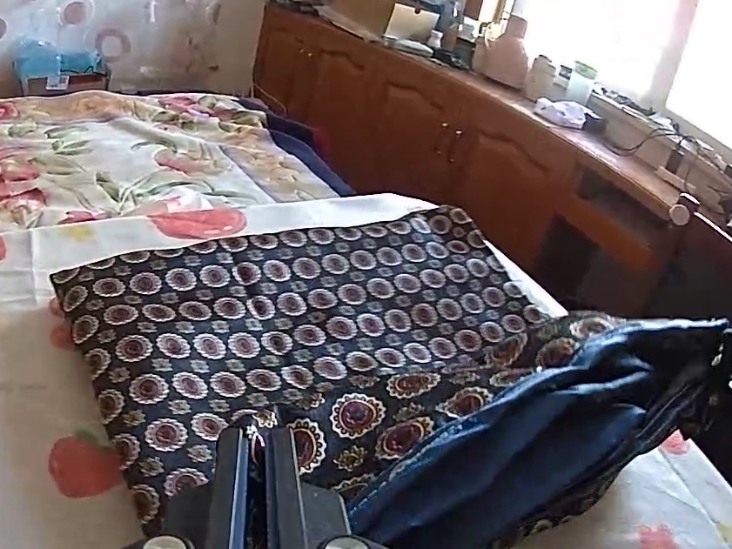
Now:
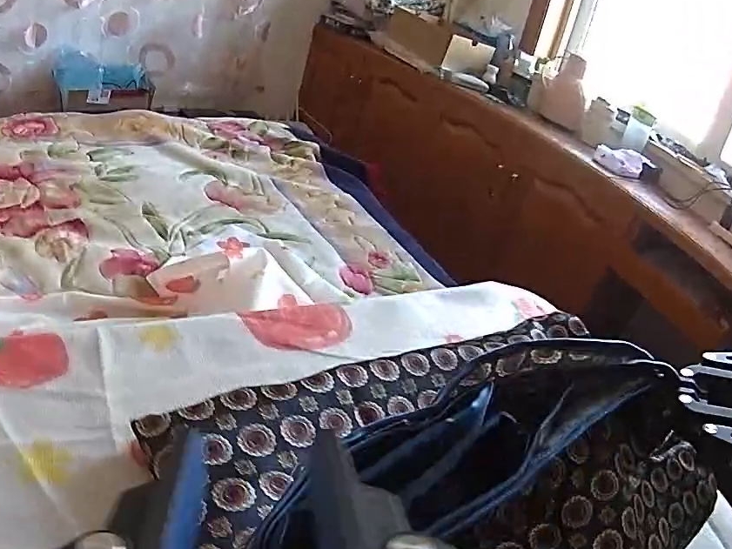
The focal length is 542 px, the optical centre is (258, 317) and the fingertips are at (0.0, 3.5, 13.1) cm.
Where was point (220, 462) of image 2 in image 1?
[113, 295]
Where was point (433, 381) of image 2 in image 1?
[308, 251]
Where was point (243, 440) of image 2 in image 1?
[134, 283]
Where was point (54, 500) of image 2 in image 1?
out of view
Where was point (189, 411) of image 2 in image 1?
[94, 265]
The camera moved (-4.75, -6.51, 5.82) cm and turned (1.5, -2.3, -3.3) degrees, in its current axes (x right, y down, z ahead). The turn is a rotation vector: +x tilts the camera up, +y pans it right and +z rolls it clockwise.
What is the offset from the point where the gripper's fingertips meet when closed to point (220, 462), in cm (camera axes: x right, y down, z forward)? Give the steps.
In image 1: (113, 295)
Lens distortion: small
With the camera's turn undone = (113, 295) rotated by (-1.5, 2.3, 3.3) degrees = (137, 302)
Shift in y = 302 - 462 = -160 px
Pixels from centre = 302 - 317 = -15 px
Depth = (focal length * move down - pixels from centre * move ahead) / shift = (542 * (-6.51) - (-15) * 5.82) / (-160) = (-3528.42 - (-87.3)) / (-160) = -3441.12 / (-160) = 21.5 cm
Right of the camera = (x - centre x) * depth / focal length = (220 - 258) * 21.5 / 542 = -1.5 cm
Down from the camera = (y - centre y) * depth / focal length = (462 - 317) * 21.5 / 542 = 5.8 cm
From the fingertips = (right, down, depth) - fingertips = (-1.5, 5.8, 21.5) - (0.0, 3.5, 13.1) = (-1.5, 2.3, 8.4) cm
Would the fingertips close on that exact spot? no
